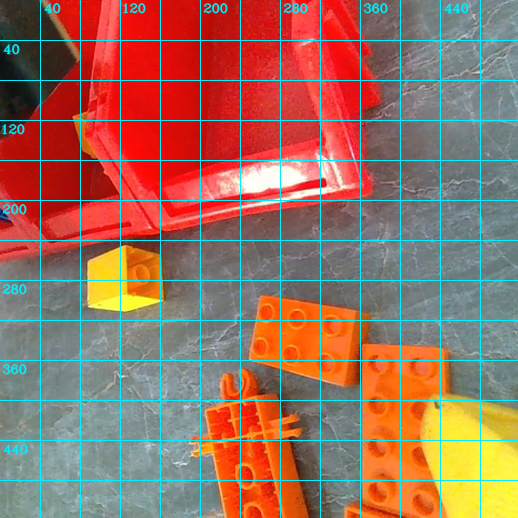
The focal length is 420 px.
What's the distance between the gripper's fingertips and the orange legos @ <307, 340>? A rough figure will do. about 10 centimetres
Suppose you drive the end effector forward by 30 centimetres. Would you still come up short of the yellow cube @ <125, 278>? no
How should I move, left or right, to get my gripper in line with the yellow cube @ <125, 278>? left
